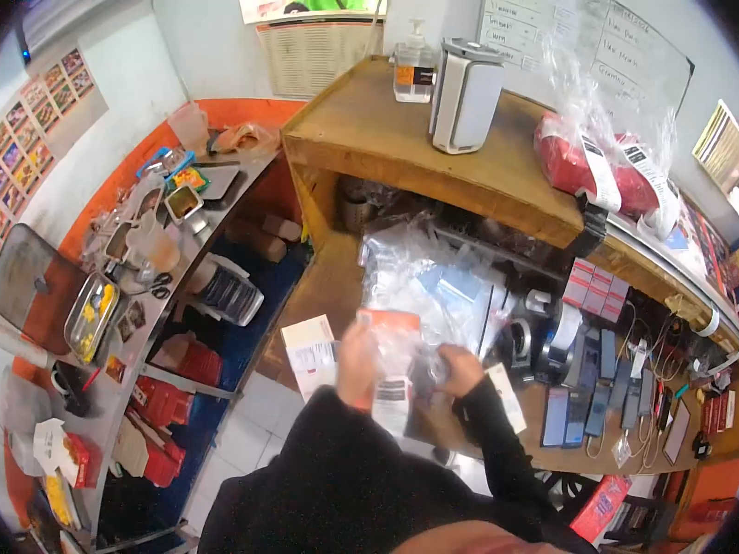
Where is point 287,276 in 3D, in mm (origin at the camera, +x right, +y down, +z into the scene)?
(-469, -5, 1571)

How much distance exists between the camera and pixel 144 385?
1.123 m

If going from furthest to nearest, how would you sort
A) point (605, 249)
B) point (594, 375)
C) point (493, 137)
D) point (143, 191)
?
point (143, 191)
point (594, 375)
point (493, 137)
point (605, 249)

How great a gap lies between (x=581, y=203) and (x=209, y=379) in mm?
1555

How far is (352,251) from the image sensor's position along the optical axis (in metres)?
0.810

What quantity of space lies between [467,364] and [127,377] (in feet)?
2.987

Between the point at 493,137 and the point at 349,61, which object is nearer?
the point at 493,137

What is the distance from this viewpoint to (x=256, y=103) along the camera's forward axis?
1207mm

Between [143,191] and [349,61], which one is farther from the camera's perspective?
[143,191]

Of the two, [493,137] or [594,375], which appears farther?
[594,375]

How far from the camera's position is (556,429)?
1.800 feet

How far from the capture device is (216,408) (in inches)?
46.82

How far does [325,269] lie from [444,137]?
49.5cm

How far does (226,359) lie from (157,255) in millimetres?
767

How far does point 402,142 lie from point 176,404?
1584 millimetres

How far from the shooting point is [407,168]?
41.0cm

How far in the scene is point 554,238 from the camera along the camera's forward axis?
1.289 ft

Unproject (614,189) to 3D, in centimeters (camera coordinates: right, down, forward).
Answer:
(38.2, -13.7, 29.8)

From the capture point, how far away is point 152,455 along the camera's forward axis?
2.787 feet

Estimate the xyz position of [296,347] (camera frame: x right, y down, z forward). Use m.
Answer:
(-0.157, 0.153, 0.584)

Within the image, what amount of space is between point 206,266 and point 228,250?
33.6 centimetres

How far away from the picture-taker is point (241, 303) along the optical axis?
1.252 meters

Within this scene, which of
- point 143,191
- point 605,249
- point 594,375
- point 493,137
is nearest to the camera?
point 605,249
